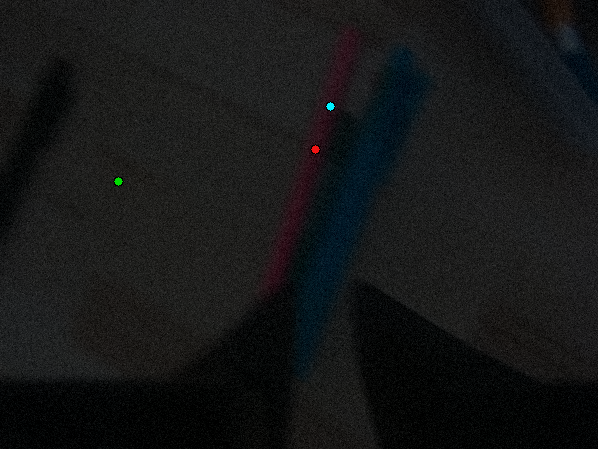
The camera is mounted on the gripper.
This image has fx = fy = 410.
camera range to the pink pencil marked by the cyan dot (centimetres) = 16.1
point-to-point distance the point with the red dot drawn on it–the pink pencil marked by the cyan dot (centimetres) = 1.8
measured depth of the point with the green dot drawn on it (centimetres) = 18.2
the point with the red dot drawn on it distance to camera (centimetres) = 16.2
